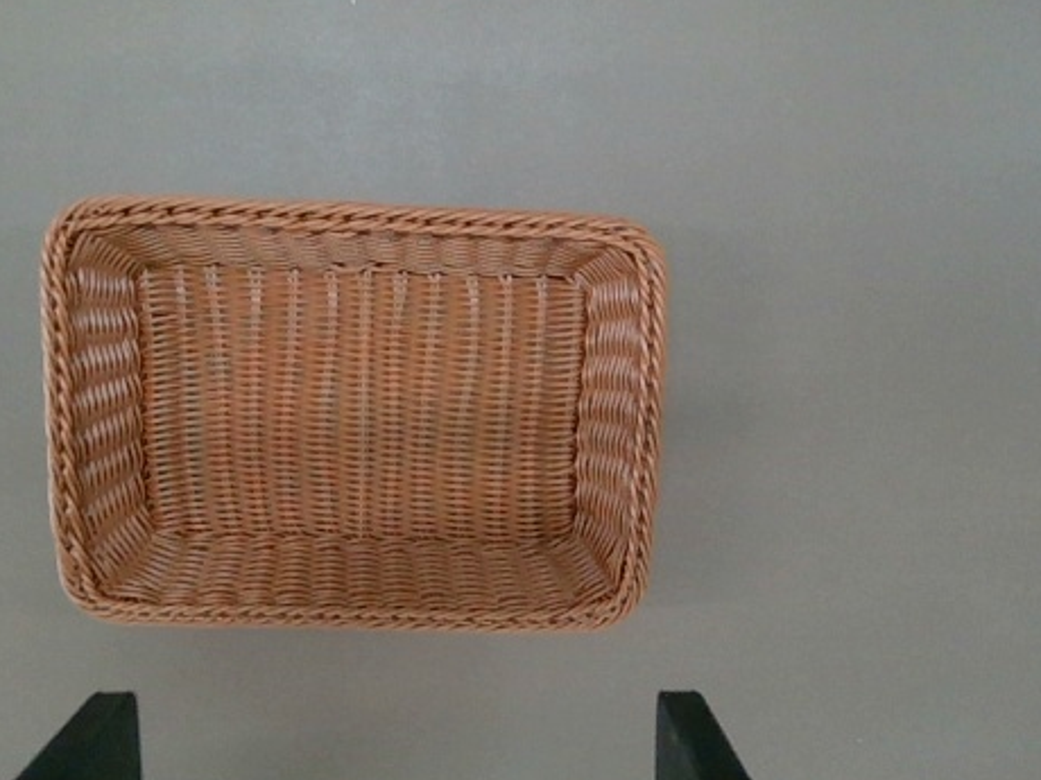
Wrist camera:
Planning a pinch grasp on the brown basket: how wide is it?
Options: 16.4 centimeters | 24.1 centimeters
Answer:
24.1 centimeters
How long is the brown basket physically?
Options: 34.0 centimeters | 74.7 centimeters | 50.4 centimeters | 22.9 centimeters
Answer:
34.0 centimeters
